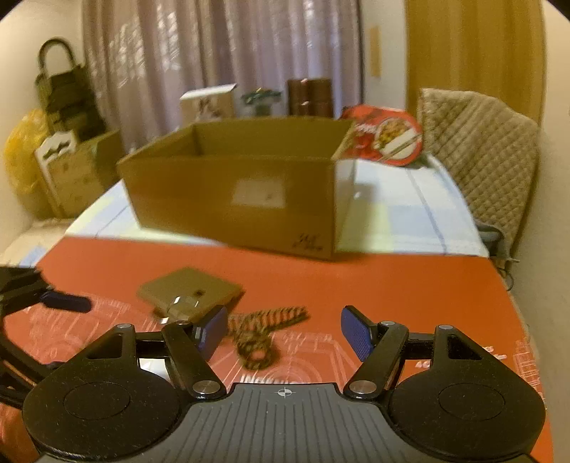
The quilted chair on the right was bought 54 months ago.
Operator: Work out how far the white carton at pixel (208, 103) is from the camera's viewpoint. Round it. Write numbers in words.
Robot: fifty-four centimetres
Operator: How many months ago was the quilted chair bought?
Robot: The quilted chair was bought 54 months ago.
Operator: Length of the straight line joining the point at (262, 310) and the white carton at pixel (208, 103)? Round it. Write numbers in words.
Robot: fifty centimetres
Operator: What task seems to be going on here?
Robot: Probably picking up small objects from a table.
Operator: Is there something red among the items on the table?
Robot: Yes, there is.
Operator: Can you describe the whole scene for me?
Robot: A table with an orange and white patterned covering holds a large brown box, with several smaller items behind it and a few small objects in front. Curtains hang in the background, and a padded patterned chair stands on the right. Black gripper parts show along the bottom of the view.
